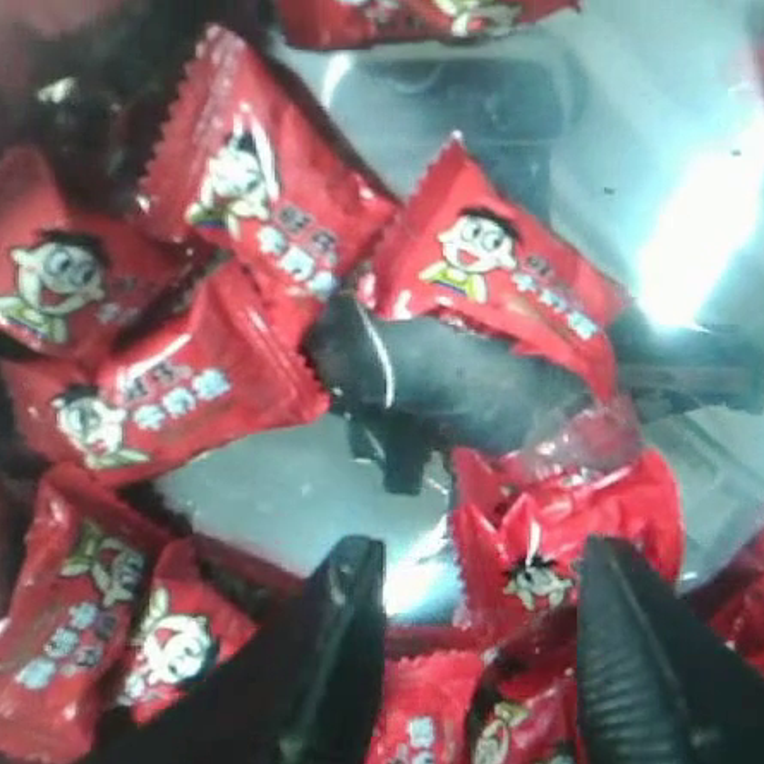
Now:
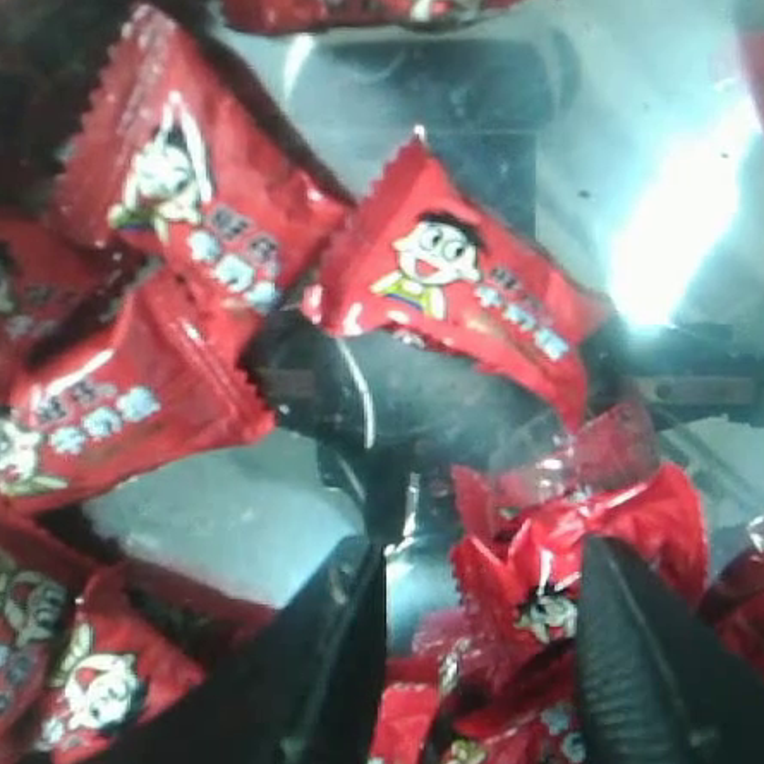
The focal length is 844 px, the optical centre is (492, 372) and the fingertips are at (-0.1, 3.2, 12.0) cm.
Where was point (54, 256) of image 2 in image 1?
[139, 250]
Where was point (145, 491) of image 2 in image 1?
[213, 468]
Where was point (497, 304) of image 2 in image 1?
[532, 289]
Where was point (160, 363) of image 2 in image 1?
[229, 347]
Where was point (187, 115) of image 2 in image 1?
[256, 123]
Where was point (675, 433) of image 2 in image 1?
[677, 420]
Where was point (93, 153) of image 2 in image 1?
[172, 158]
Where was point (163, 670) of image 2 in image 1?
[232, 631]
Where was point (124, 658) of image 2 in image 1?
[197, 620]
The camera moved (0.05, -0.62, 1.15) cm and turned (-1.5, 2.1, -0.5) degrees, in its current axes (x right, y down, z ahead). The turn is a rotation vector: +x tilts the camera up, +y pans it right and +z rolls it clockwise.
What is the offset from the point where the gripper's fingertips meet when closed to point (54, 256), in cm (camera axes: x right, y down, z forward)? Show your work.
In image 1: (139, 250)
Lens distortion: small
Corrected for the turn = (139, 250) rotated by (1.5, -2.1, 0.5) degrees = (102, 222)
Parallax in x = 102 - 54 = 48 px
Pixels from centre = 102 - 492 = -390 px
Depth = (focal length * move right - pixels from centre * move ahead) / parallax = (844 * 0.05 - (-390) * 1.15) / 48 = (42.2 - (-448.5)) / 48 = 490.7 / 48 = 10.2 cm
Right of the camera = (x - centre x) * depth / focal length = (54 - 492) * 10.2 / 844 = -5.3 cm
Down from the camera = (y - centre y) * depth / focal length = (256 - 372) * 10.2 / 844 = -1.4 cm
From the fingertips = (right, down, depth) - fingertips = (-5.3, -1.4, 10.2) - (-0.1, 3.2, 12.0) = (-5.2, -4.6, -1.8) cm
Would the fingertips close on that exact spot? no
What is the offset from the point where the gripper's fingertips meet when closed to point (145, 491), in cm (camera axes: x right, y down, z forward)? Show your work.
In image 1: (213, 468)
Lens distortion: small
Corrected for the turn = (213, 468) rotated by (1.5, -2.1, 0.5) degrees = (178, 444)
Parallax in y = 444 - 491 = -47 px
Pixels from centre = 444 - 372 = 72 px
Depth = (focal length * move down - pixels from centre * move ahead) / parallax = (844 * (-0.62) - 72 * 1.15) / (-47) = (-523.28 - 82.8) / (-47) = -606.08 / (-47) = 12.9 cm
Right of the camera = (x - centre x) * depth / focal length = (145 - 492) * 12.9 / 844 = -5.3 cm
Down from the camera = (y - centre y) * depth / focal length = (491 - 372) * 12.9 / 844 = 1.8 cm
From the fingertips = (right, down, depth) - fingertips = (-5.3, 1.8, 12.9) - (-0.1, 3.2, 12.0) = (-5.2, -1.4, 0.9) cm
Would the fingertips close on that exact spot? no
